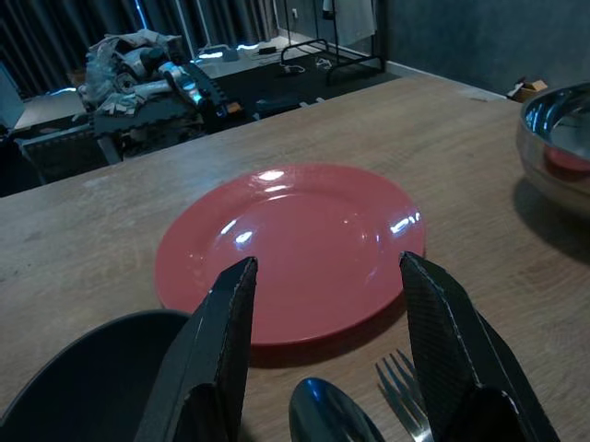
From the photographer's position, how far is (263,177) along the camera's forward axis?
378 millimetres

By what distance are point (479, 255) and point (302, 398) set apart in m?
0.158

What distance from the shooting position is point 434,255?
0.854ft

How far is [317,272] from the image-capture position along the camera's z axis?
0.264 m

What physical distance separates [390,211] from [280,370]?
152mm

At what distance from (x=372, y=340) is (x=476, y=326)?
145mm

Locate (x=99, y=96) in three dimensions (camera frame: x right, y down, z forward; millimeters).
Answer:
(-862, -546, 1628)

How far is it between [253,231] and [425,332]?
9.12 inches

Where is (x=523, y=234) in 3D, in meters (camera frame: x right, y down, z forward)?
(0.157, 0.008, 0.267)

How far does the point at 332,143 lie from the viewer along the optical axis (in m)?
0.432

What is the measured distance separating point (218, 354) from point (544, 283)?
22.9 cm

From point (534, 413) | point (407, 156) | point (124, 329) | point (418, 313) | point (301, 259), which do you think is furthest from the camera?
point (407, 156)

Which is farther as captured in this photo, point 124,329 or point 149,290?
point 149,290

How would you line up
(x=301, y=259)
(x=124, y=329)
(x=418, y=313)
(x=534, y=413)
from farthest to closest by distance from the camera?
(x=301, y=259) → (x=124, y=329) → (x=418, y=313) → (x=534, y=413)

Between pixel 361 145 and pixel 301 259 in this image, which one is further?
pixel 361 145

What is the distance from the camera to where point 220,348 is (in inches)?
2.81

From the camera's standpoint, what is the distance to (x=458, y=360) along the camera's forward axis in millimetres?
71

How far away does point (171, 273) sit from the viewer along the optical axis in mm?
275

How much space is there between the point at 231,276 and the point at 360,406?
0.128 metres

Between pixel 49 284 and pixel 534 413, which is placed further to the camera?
pixel 49 284

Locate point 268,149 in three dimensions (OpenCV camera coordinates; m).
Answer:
(-0.036, -0.085, 0.444)

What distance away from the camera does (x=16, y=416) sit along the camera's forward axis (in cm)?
15.3

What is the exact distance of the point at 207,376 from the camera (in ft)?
0.217
